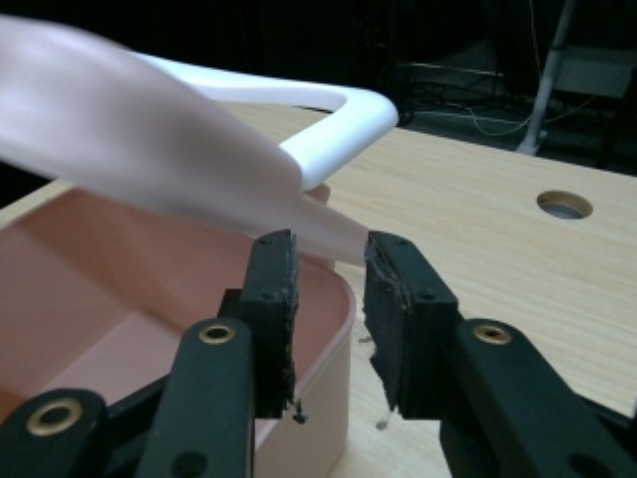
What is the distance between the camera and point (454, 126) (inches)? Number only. 75
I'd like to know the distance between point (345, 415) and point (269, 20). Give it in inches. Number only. 65
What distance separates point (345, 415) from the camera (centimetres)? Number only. 24
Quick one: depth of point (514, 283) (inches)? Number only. 14
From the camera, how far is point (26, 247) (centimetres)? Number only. 26
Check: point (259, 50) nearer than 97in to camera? Yep.
